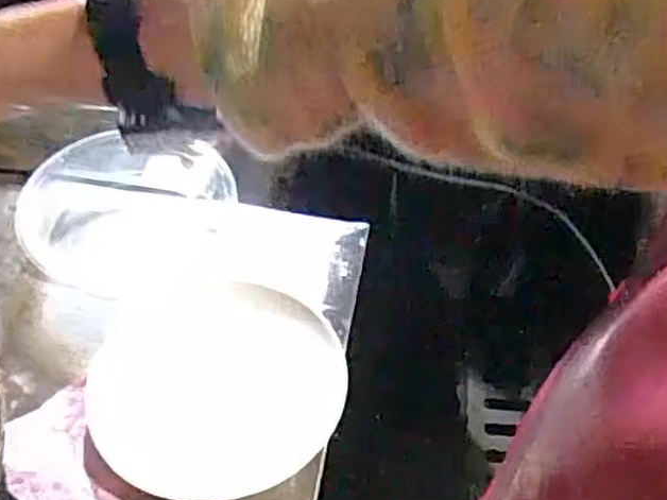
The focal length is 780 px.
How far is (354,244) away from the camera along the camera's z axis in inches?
31.91

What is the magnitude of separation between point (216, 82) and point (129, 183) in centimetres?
52.8

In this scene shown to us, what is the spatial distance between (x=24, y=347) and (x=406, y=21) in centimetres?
53.1

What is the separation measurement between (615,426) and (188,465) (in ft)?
1.54

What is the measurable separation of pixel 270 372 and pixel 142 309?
15.0 centimetres

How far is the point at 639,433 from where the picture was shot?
220 mm

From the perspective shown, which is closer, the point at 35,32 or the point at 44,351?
the point at 35,32

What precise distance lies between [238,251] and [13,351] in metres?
0.23

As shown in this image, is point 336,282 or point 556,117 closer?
point 556,117

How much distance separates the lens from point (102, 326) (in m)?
0.76

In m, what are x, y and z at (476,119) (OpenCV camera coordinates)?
(0.065, -0.059, 0.350)

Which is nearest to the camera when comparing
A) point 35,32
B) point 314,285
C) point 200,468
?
point 35,32

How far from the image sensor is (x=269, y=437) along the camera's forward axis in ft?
2.17

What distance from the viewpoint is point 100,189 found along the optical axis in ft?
2.82

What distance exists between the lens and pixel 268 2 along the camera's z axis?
347mm

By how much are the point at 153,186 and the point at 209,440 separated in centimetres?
32.2

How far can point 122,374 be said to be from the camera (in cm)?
70.7

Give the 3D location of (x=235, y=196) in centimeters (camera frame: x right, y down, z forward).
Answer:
(-10.7, -5.8, 86.3)

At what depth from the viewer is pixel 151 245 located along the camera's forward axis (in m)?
0.82

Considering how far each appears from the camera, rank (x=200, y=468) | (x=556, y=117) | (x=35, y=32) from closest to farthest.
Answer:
(x=556, y=117) < (x=35, y=32) < (x=200, y=468)

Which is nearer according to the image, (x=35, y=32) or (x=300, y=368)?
(x=35, y=32)

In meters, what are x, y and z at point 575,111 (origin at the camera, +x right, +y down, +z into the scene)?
(0.102, -0.058, 0.323)

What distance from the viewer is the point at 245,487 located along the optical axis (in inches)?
24.64
